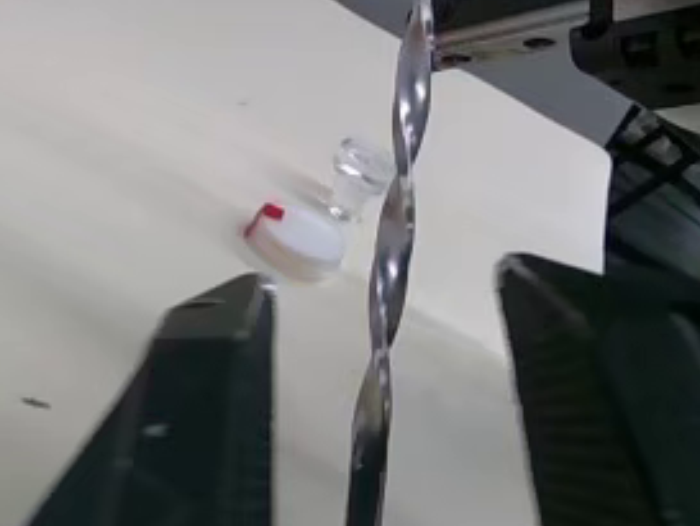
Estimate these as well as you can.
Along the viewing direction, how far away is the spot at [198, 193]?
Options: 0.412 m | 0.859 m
0.412 m
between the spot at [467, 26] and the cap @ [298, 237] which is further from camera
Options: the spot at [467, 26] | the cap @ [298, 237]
the cap @ [298, 237]
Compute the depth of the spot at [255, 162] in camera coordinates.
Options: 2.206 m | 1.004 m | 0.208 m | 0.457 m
0.457 m
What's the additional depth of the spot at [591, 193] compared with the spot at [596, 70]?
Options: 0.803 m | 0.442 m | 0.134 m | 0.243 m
0.442 m
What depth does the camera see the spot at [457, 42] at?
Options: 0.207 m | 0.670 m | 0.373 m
0.207 m
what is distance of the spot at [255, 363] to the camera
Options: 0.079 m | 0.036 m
0.079 m
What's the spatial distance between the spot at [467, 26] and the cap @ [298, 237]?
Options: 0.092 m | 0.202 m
0.202 m
